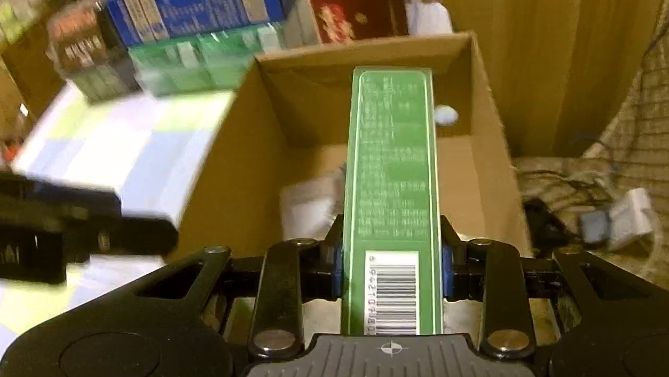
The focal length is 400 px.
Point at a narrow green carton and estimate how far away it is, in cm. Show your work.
Location: (393, 252)
Opposite edges: (345, 201), (438, 201)
Size in the image = 438 - 345 = 93 px
Actual size ~ 2.7 cm
Distance from the camera = focal length * actual size / size in the image = 400 * 2.7 / 93 = 11.6 cm
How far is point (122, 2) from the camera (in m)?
0.46
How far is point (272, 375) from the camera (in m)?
0.05
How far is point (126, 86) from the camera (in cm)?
57.9
